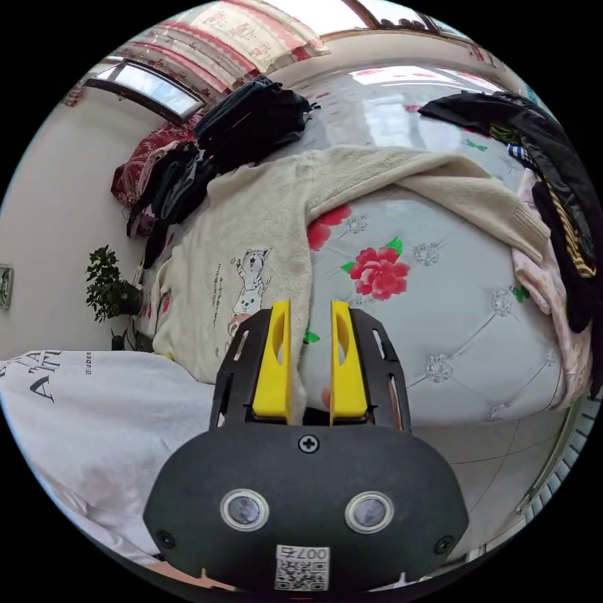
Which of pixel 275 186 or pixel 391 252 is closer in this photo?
pixel 391 252

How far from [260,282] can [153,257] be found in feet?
4.60

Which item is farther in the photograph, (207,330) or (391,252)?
(207,330)

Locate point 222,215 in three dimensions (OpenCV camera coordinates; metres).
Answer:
(-0.290, -0.345, 0.578)

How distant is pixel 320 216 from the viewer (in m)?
0.35

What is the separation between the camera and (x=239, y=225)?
48.4 centimetres

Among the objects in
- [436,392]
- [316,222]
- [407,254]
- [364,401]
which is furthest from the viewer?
[316,222]

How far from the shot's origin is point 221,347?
1.291ft

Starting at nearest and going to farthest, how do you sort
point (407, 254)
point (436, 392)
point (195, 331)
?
1. point (436, 392)
2. point (407, 254)
3. point (195, 331)

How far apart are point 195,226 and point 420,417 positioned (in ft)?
3.18

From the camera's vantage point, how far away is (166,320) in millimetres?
685

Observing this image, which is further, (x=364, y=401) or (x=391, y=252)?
(x=391, y=252)

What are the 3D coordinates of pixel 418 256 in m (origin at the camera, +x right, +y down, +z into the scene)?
(0.185, -0.078, 0.233)

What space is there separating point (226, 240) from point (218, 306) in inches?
8.42

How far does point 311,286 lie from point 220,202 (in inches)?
23.87

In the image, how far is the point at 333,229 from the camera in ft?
1.07

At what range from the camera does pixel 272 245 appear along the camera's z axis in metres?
0.38

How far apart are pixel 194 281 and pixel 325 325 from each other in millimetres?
512

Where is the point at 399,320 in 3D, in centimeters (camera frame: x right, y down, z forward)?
(14.4, 1.9, 22.9)

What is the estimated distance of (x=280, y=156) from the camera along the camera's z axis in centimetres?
52.3

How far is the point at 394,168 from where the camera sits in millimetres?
245

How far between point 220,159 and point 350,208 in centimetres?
68.1

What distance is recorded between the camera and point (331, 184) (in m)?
0.33
